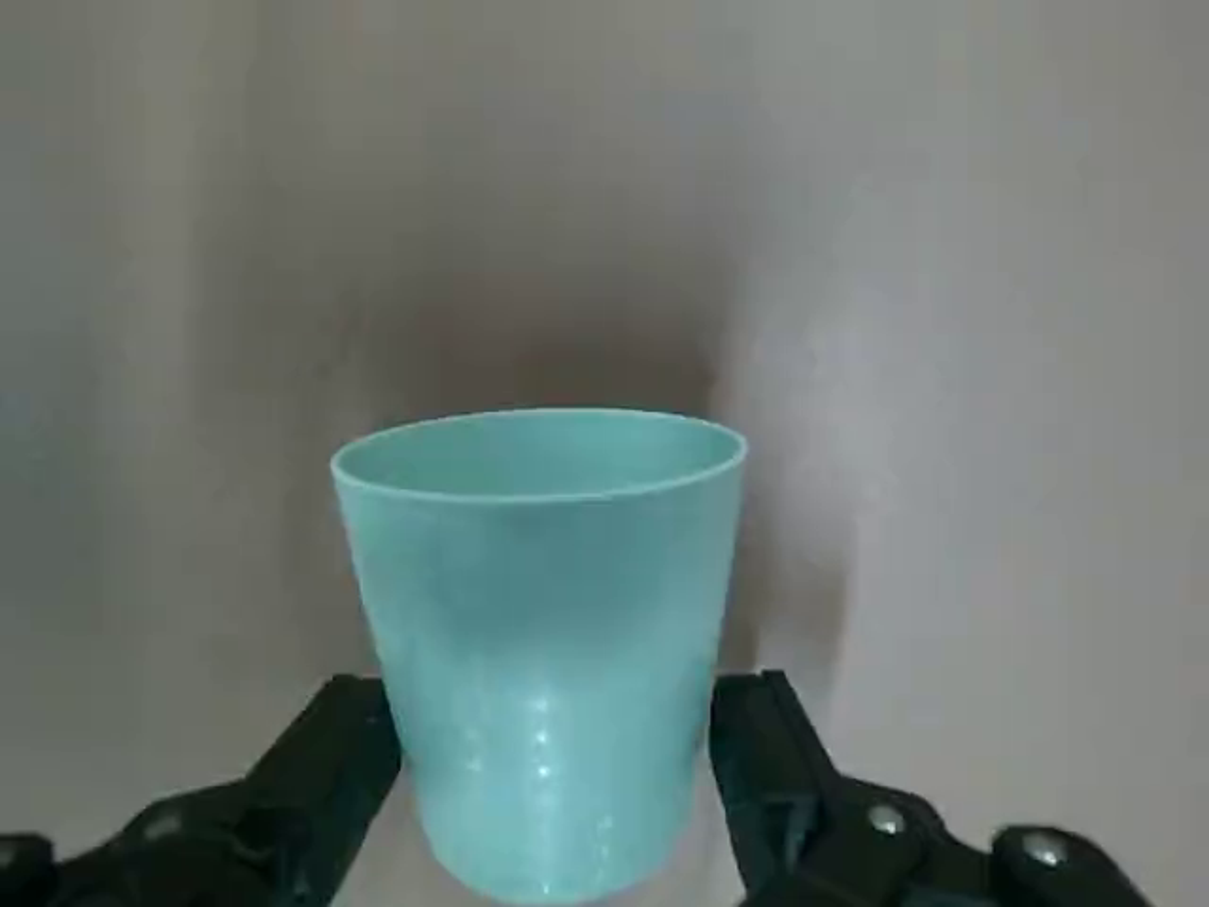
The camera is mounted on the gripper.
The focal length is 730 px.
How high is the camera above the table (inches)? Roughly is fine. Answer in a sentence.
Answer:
The camera is at 7 in.
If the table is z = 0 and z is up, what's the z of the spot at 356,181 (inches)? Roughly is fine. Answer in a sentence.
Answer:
Its height is 0 in.
